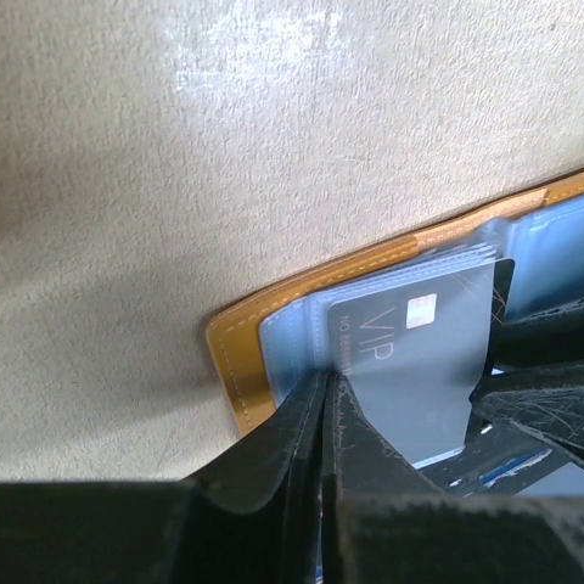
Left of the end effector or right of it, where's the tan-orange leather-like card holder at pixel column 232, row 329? Hmm, left.
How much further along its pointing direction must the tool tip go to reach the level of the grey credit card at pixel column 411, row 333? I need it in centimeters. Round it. Around 1 cm to go.
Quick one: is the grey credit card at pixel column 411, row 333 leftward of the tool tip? no
